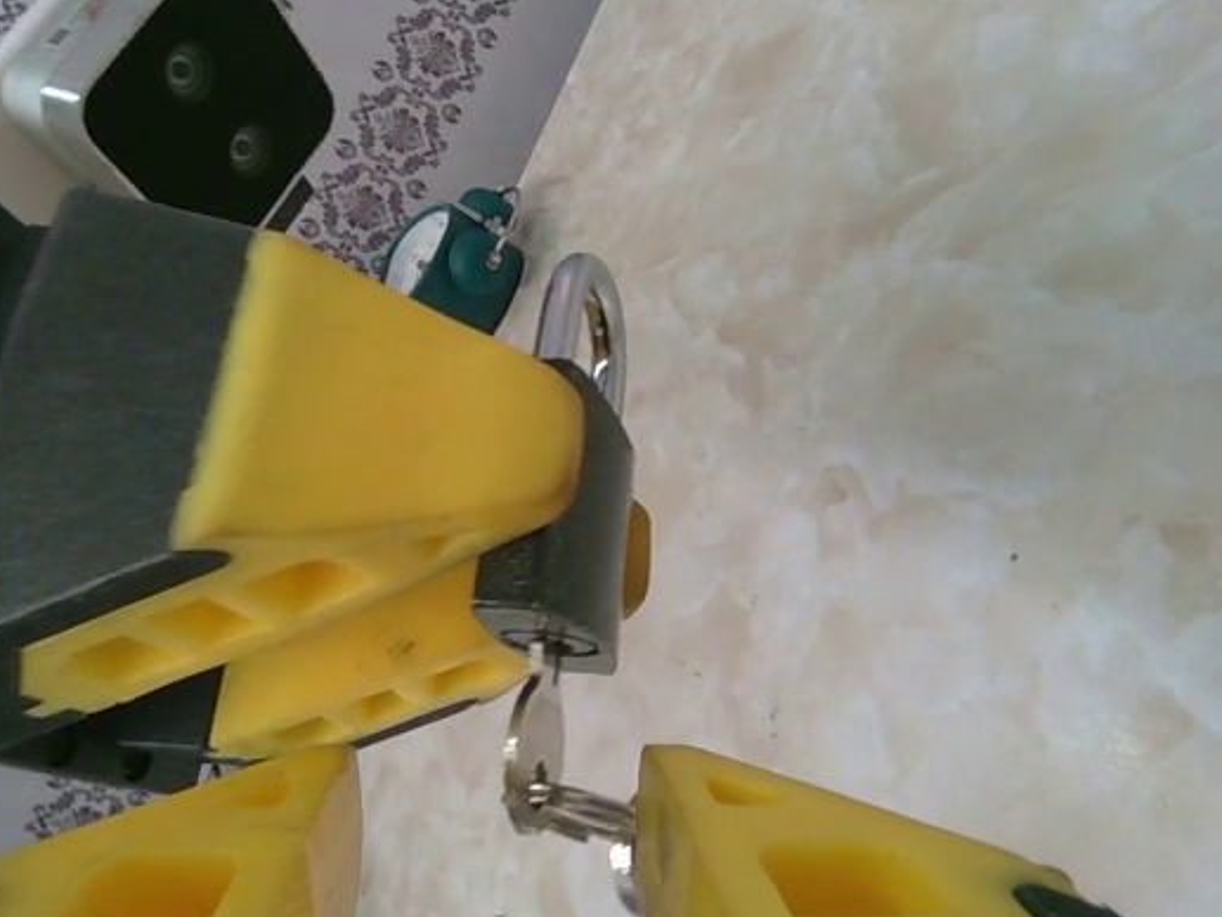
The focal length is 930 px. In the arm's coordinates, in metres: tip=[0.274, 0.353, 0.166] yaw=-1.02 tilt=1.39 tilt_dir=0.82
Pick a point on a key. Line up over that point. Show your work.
Key: pixel (533, 738)
Going straight down, the gripper lands at: (541, 803)
Error right in the picture ≈ 0.000 m
Error up in the picture ≈ 0.007 m
Picture right, in the arm's axes = (cos(yaw), sin(yaw)) = (cos(-1.02), sin(-1.02)) = (0.523, -0.852)
Picture up, in the arm's axes = (-sin(yaw), cos(yaw)) = (0.852, 0.523)
Move = error right × picture right + error up × picture up = 0.000 × (0.523, -0.852) + 0.007 × (0.852, 0.523) = (0.006, 0.004) m
Goal = tip + move = (0.274, 0.353) + (0.006, 0.004) = (0.280, 0.357) m
Length of the move = √(0.006² + 0.004²) = 0.007 m
Lined up before moving (within 0.02 m)? 0.007 < 0.02, so yes
